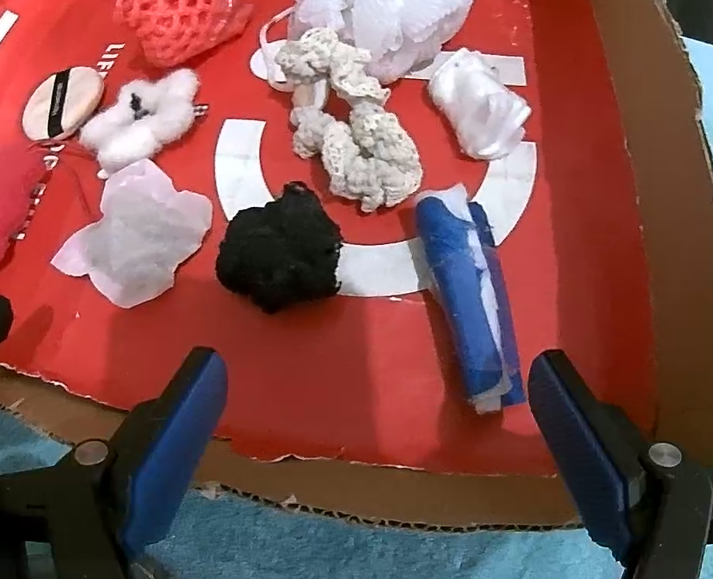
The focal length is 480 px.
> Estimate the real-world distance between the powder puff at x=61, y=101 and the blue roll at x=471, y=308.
23.3 centimetres
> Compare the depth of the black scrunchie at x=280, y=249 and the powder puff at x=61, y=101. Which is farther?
The powder puff
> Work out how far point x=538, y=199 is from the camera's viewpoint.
17.7 centimetres
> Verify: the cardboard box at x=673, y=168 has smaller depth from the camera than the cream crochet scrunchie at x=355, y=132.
Yes
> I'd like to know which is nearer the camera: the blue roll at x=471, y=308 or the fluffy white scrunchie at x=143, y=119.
The blue roll
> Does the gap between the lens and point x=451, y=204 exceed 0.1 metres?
Yes
